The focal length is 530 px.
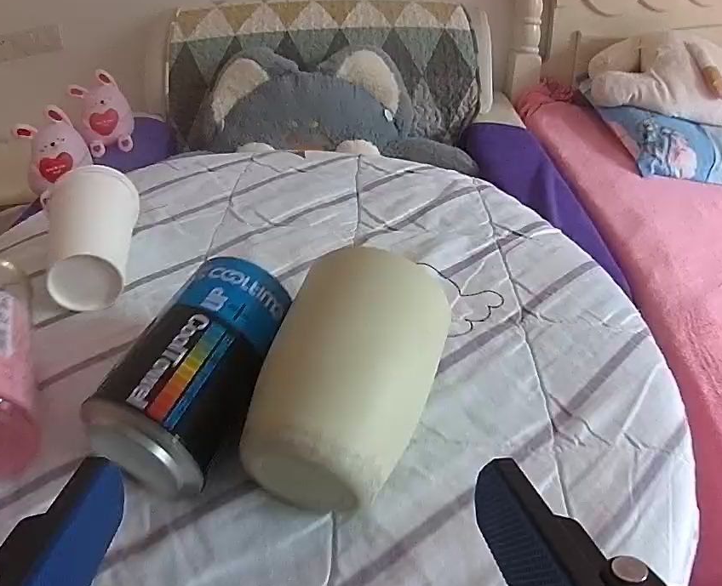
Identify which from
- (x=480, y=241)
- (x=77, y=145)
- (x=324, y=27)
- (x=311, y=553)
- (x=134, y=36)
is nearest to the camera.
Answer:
(x=311, y=553)

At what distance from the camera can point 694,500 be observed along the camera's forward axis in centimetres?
22.9

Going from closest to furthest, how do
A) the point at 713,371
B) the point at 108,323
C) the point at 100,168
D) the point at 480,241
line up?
the point at 108,323, the point at 100,168, the point at 480,241, the point at 713,371

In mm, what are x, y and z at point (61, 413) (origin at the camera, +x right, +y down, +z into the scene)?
(-163, 65, 250)

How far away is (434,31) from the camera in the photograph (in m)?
1.012

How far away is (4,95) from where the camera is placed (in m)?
1.214

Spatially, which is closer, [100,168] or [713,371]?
[100,168]

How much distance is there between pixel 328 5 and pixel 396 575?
3.720ft

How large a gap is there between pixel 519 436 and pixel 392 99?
845 mm

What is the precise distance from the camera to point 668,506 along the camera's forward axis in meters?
0.217

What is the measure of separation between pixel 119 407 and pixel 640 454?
25.2cm

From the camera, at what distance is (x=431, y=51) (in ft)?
3.321

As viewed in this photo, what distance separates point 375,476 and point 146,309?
0.668 feet

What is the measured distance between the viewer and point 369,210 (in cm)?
42.5

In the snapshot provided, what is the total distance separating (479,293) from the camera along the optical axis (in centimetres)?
34.3

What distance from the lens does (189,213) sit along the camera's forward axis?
42.1 centimetres

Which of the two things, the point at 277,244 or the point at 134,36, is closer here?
the point at 277,244

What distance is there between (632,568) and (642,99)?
1.124 metres

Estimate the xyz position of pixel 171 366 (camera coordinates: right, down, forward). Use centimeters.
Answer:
(-7.8, 3.0, 20.7)

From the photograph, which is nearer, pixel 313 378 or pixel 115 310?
pixel 313 378

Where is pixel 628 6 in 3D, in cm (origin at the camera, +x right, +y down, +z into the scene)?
(66.9, -69.8, 102.1)

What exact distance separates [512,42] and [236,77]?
0.660m

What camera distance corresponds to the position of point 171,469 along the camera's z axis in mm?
193
